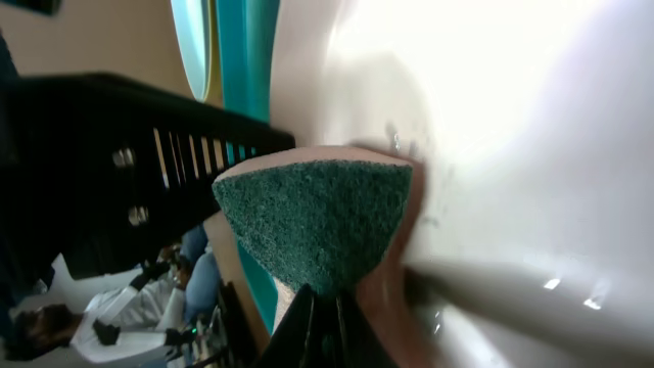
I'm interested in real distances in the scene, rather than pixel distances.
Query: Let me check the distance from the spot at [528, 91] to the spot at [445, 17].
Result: roughly 2.9 cm
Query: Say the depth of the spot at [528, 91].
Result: roughly 6.6 cm
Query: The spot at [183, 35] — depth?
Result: roughly 37.5 cm
